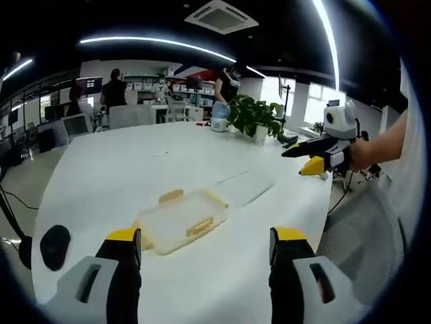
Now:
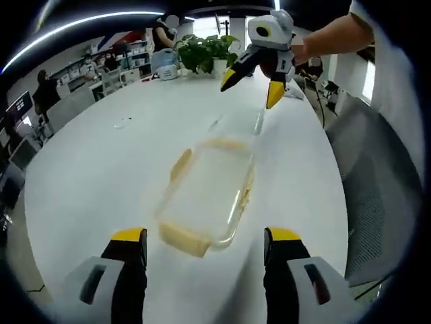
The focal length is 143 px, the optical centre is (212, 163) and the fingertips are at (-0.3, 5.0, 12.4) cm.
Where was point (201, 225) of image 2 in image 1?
[157, 236]
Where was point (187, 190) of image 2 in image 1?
[164, 214]
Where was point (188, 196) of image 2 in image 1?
[162, 218]
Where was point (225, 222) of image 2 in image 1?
[171, 243]
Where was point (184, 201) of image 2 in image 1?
[158, 219]
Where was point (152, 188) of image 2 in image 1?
[146, 202]
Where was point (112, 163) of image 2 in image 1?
[137, 175]
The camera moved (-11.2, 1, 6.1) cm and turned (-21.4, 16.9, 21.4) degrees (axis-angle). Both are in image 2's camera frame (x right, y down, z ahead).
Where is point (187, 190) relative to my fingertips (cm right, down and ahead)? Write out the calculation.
Match in image 1: (164, 214)
Lens distortion: small
Corrected for the turn = (164, 214) rotated by (21.4, -16.9, -21.4) degrees = (132, 185)
Disparity in x = 132 - 187 = -55 px
Pixels from centre = 132 - 212 = -80 px
Depth = (focal length * move right - pixels from centre * move ahead) / disparity = (143 * (-11.2) - (-80) * 6.1) / (-55) = (-1601.6 - (-488)) / (-55) = -1113.6 / (-55) = 20.2 cm
Right of the camera ~ -3.6 cm
Down from the camera ~ 4.0 cm
From the fingertips = (right, down, depth) - fingertips = (-3.6, 4.0, 20.2) - (-0.3, 5.0, 12.4) = (-3.3, -1.0, 7.8) cm
Between the fingers? no
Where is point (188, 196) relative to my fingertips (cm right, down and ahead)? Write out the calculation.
Match in image 1: (162, 218)
Lens distortion: small
Corrected for the turn = (162, 218) rotated by (21.4, -16.9, -21.4) degrees = (132, 189)
Disparity in x = 132 - 188 = -56 px
Pixels from centre = 132 - 212 = -80 px
Depth = (focal length * move right - pixels from centre * move ahead) / disparity = (143 * (-11.2) - (-80) * 6.1) / (-56) = (-1601.6 - (-488)) / (-56) = -1113.6 / (-56) = 19.9 cm
Right of the camera ~ -3.4 cm
Down from the camera ~ 4.8 cm
From the fingertips = (right, down, depth) - fingertips = (-3.4, 4.8, 19.9) - (-0.3, 5.0, 12.4) = (-3.1, -0.2, 7.5) cm
Between the fingers? no
